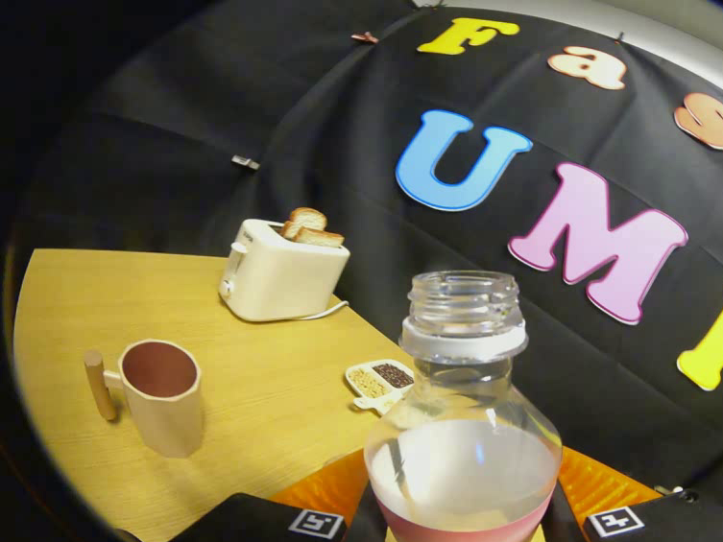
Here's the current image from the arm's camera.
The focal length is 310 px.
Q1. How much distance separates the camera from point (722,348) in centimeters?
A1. Approx. 31.4cm

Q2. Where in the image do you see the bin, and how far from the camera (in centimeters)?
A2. I can't find the bin in this picture.

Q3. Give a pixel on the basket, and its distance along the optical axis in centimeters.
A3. I can't tell, because I don't see any basket.

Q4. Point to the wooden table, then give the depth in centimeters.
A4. (269,405), 35.3cm

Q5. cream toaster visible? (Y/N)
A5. Y

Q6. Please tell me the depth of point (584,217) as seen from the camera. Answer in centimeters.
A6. Approx. 54.3cm

